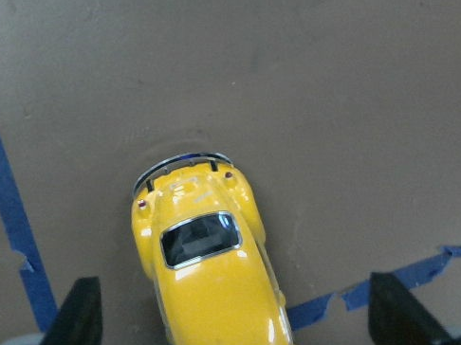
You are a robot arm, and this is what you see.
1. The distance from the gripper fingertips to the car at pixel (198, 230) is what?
2.7 cm
